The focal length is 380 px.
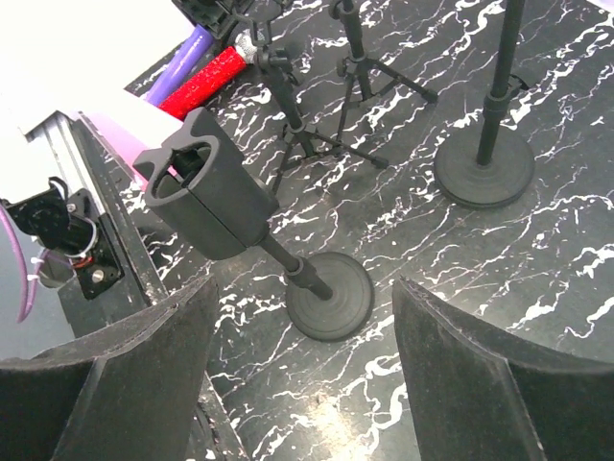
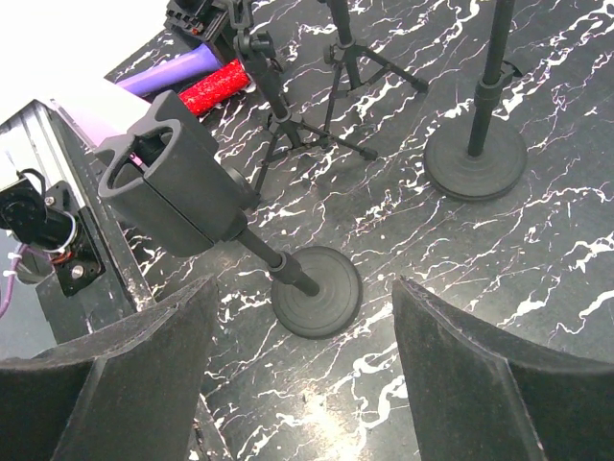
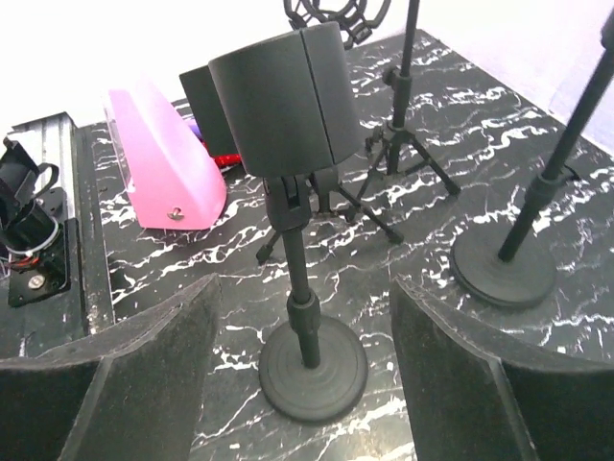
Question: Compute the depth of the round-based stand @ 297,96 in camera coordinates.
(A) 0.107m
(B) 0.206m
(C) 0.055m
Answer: A

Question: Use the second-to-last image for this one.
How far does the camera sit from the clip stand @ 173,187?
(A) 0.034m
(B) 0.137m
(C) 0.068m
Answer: B

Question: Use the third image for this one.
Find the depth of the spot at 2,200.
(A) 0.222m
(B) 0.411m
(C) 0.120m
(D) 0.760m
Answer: B

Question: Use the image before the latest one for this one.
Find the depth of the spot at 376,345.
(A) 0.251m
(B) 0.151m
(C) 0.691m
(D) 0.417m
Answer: D

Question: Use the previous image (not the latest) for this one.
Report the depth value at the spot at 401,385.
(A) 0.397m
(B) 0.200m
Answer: A

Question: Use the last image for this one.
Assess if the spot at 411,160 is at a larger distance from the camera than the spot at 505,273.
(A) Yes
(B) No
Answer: A

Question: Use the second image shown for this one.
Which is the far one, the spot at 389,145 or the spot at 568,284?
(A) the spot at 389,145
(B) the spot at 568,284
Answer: A

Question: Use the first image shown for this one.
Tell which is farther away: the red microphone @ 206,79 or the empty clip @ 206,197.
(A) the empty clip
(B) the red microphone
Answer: B

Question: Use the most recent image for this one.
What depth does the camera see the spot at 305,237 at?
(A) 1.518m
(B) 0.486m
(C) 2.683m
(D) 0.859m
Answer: B

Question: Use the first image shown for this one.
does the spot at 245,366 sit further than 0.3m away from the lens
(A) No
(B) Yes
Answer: B

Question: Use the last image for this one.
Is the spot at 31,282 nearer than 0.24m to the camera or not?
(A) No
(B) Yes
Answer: A

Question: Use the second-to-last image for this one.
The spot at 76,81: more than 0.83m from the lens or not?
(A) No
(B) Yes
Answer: A

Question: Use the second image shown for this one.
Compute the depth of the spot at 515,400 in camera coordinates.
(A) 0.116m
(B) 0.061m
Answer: B

